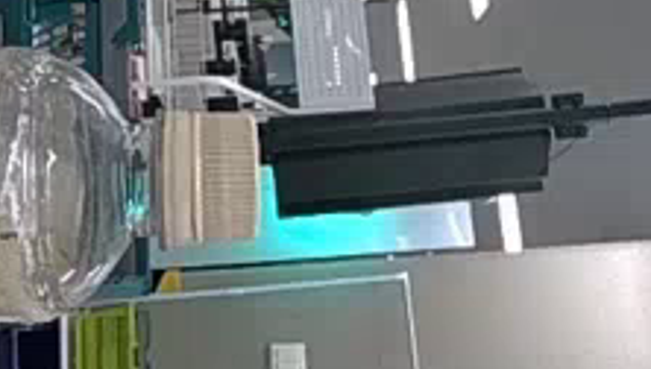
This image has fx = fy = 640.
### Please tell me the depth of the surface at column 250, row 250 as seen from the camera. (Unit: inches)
Approximately 92.0 in.

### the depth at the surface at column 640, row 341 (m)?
Approximately 2.343 m.

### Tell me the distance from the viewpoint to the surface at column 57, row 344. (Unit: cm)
Approximately 199.6 cm.

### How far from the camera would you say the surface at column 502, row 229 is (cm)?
Approximately 431.5 cm.

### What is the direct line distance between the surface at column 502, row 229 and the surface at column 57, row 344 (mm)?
Approximately 3074 mm.

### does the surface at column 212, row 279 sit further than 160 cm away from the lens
Yes.

